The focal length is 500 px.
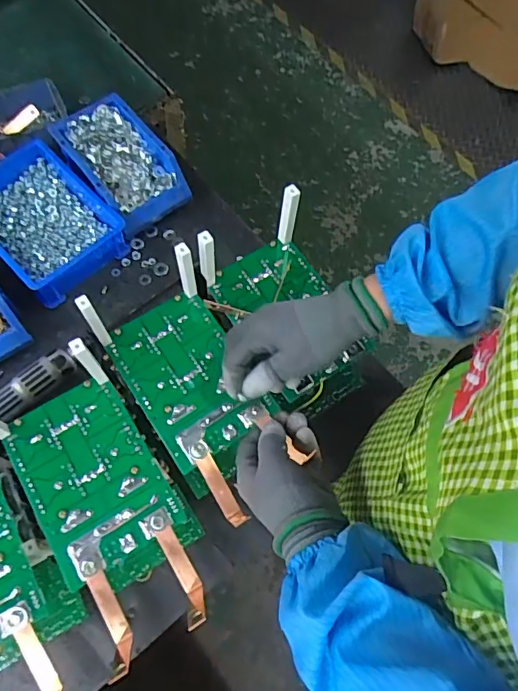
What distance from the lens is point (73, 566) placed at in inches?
17.02

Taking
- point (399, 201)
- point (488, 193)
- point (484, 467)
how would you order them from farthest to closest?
point (399, 201) > point (488, 193) > point (484, 467)

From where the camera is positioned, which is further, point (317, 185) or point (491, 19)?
point (491, 19)

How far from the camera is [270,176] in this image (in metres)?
1.626

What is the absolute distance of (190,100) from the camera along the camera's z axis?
170.1cm

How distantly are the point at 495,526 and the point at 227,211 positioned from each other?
0.607m

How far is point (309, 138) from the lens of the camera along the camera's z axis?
168.4 centimetres

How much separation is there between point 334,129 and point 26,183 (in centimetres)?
127.4

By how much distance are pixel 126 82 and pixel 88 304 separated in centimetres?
52.4

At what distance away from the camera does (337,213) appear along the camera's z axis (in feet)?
5.235

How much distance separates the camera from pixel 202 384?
49.8cm

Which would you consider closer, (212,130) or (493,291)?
(493,291)

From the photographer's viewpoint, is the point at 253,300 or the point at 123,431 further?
the point at 253,300

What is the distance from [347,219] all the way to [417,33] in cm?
83.4

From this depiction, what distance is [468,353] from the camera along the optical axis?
18.17 inches

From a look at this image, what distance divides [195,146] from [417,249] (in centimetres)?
140.4

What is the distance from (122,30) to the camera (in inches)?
71.17

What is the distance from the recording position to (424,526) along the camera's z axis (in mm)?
370

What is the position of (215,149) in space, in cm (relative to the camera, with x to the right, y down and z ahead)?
(-14.3, -63.9, 163.2)

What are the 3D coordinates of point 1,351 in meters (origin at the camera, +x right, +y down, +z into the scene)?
(-0.312, 0.008, 0.605)

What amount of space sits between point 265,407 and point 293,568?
0.158m

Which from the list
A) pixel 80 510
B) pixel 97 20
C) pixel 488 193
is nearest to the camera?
pixel 488 193

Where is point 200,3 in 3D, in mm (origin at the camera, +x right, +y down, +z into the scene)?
(-219, -1286, 1877)
